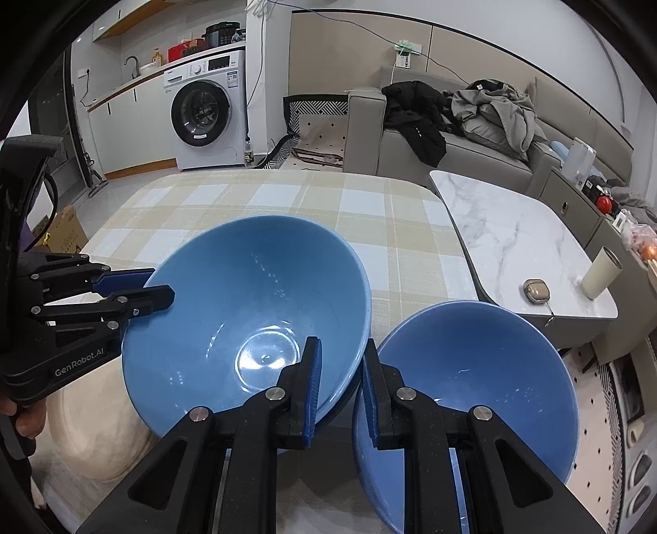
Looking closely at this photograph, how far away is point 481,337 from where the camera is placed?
16.6cm

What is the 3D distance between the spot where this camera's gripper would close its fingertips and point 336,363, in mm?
18

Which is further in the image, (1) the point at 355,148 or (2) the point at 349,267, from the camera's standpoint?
(1) the point at 355,148

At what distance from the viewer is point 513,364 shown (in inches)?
6.19

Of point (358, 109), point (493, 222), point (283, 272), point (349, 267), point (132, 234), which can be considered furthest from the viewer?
point (358, 109)

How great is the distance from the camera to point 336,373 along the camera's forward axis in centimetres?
13.8

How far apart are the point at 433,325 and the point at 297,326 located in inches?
3.98

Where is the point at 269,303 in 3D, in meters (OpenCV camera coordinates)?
(-0.057, 0.016, 0.201)

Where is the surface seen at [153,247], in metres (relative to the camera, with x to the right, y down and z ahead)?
(-0.289, -0.057, 0.311)

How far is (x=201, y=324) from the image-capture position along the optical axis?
0.178 m

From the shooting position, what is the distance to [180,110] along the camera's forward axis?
3.628 ft

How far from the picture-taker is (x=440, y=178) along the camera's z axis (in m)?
0.710

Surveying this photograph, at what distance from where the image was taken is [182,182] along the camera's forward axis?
43.8cm

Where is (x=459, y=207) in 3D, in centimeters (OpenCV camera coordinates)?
(31.7, -20.4, 59.4)

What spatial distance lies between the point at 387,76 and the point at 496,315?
1.866m

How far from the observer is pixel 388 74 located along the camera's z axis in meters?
1.272

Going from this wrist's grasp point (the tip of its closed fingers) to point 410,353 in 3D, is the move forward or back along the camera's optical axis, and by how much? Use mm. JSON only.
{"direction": "forward", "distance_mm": 26}

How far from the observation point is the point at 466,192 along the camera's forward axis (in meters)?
0.669

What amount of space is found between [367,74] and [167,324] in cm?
202.7

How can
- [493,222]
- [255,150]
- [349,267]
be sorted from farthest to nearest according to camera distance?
[255,150] > [493,222] > [349,267]

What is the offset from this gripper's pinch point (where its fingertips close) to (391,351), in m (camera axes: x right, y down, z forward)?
(0.030, 0.003, 0.014)

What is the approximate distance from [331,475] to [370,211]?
354mm

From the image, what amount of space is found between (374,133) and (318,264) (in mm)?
1230

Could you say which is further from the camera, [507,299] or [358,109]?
[358,109]

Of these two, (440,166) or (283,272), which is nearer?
(283,272)

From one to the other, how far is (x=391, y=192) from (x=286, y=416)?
435 mm

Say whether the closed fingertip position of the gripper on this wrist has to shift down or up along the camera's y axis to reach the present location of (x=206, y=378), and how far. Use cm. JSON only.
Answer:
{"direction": "down", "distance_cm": 3.4}
